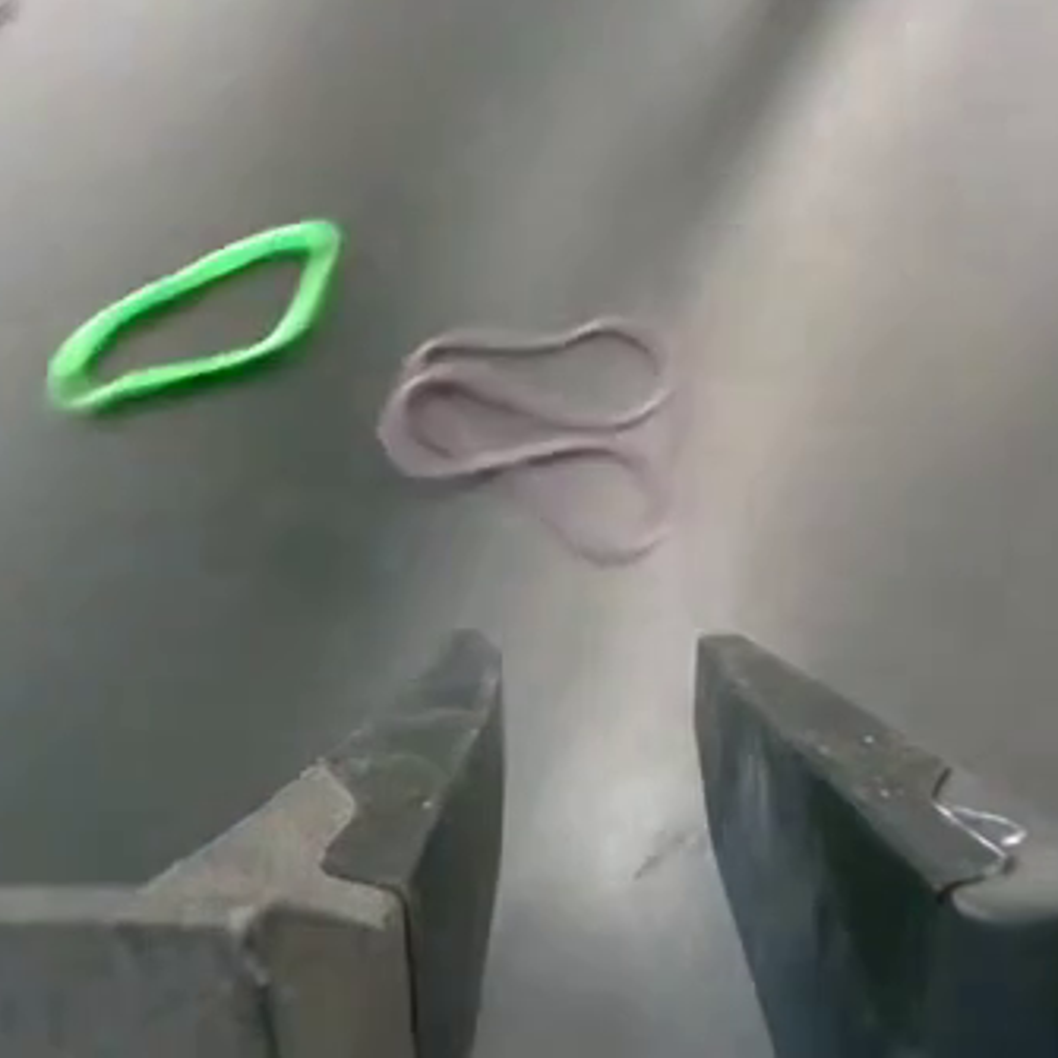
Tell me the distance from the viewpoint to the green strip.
274 millimetres
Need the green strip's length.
81 millimetres
